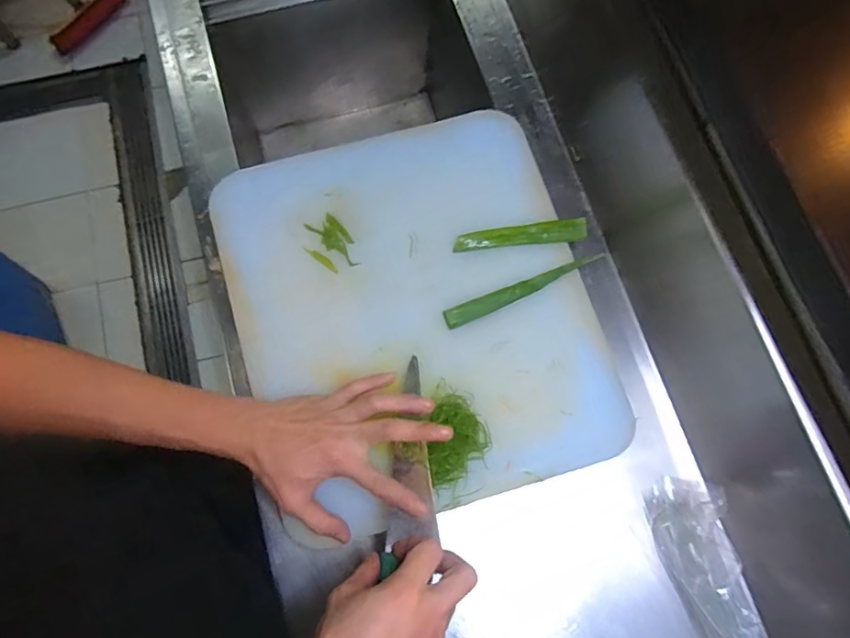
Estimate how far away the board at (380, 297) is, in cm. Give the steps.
Edge pixels: (360, 141), (469, 504)
True span ≈ 37.4 cm
Span in pixels = sqrt((469 - 360)^2 + (504 - 141)^2) = 379 px
Focal length ≈ 520 px
Distance from the camera = focal length * true span / span in pixels = 520 * 37.4 / 379 = 51.3 cm
